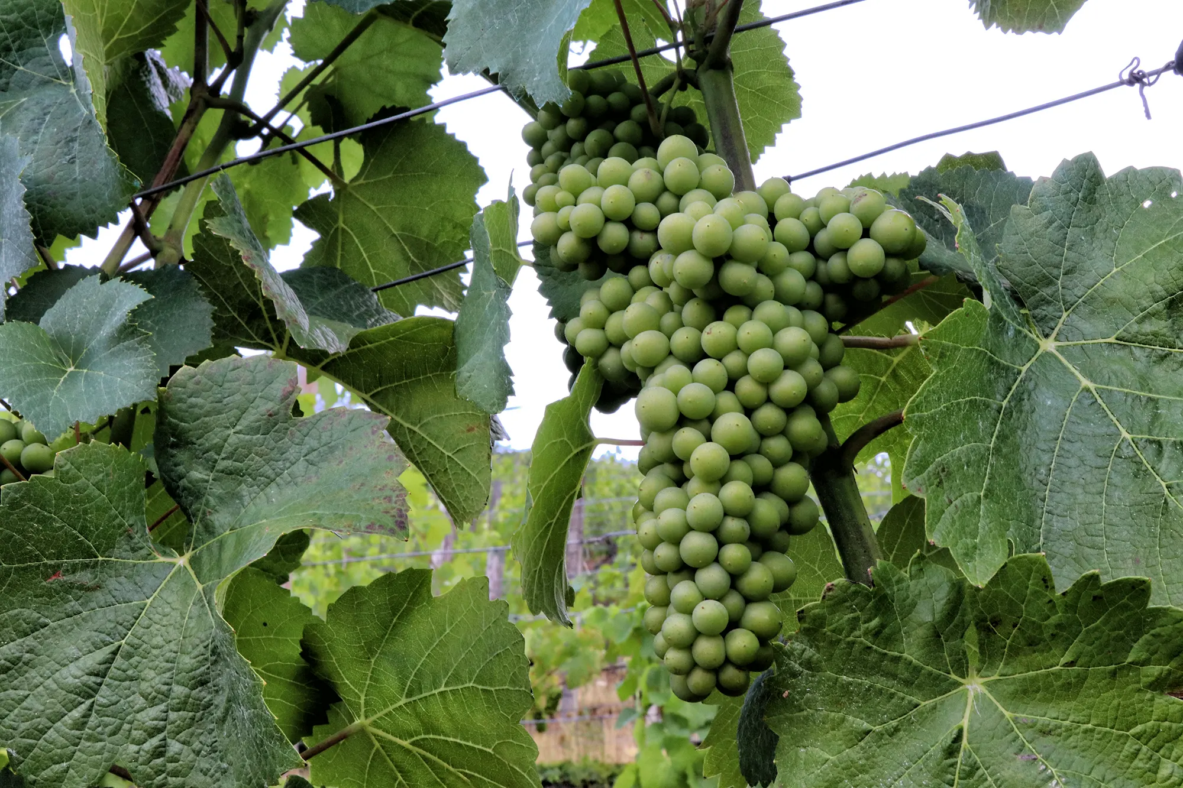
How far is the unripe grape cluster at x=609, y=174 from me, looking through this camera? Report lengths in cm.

From where the picture was taken, the unripe grape cluster at x=609, y=174 is about 45.0 centimetres away.

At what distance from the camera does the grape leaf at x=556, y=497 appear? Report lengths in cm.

As far as I can tell, the grape leaf at x=556, y=497 is 47.0 centimetres from the camera.

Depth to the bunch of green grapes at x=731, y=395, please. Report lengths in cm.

The z-distance from the camera to the bunch of green grapes at x=731, y=395 is 41.4 centimetres.

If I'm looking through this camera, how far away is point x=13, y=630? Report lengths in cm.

Relative to the camera, point x=13, y=630 sits at a depth of 45.5 centimetres.

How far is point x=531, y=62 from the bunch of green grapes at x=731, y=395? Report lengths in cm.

As the crow flies, point x=531, y=62 to the bunch of green grapes at x=731, y=395 is 12.0 centimetres.

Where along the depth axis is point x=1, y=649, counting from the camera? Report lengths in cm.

The z-distance from the camera to point x=1, y=649 is 45.3 centimetres.

